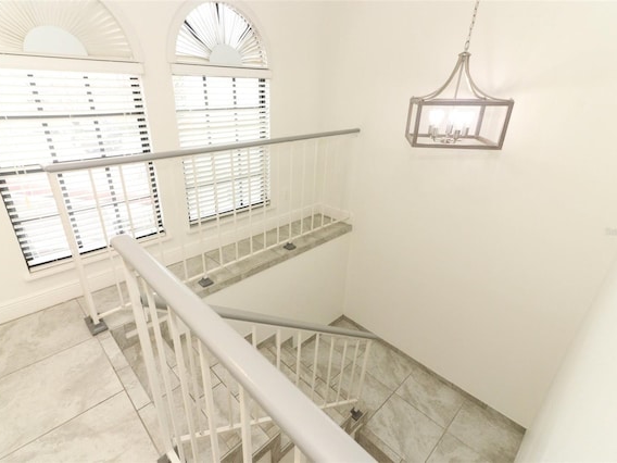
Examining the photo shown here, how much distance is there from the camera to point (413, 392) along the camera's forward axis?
307 cm

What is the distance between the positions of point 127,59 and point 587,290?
11.6 ft

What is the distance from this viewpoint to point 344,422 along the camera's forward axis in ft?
7.24

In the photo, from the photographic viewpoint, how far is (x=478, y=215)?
2589 mm

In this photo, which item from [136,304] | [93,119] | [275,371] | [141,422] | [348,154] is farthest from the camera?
[348,154]

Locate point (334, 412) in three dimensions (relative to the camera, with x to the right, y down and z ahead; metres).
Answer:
(0.18, 1.32, 2.24)

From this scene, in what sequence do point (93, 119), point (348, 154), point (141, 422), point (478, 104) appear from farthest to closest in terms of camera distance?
point (348, 154) > point (93, 119) > point (478, 104) > point (141, 422)

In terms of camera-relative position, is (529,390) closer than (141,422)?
No

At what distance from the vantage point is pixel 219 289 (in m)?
2.41

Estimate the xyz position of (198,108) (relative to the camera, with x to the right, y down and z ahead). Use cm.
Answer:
(-90, -100, 246)

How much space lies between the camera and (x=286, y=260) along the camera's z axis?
2884mm

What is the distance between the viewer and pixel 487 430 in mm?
2786

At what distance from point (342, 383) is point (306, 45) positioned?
3.35 meters

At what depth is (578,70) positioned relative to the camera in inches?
77.4

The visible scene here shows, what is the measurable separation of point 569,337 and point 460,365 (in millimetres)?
975

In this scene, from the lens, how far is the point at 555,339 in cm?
246

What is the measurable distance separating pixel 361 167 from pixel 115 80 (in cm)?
223

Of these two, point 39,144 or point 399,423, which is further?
point 399,423

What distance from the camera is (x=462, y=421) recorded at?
2.85 meters

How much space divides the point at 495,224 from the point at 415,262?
81 cm

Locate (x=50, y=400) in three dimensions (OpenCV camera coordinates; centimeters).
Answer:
(-126, 82, 144)

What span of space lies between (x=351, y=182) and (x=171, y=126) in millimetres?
1848

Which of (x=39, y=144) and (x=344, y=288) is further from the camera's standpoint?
(x=344, y=288)
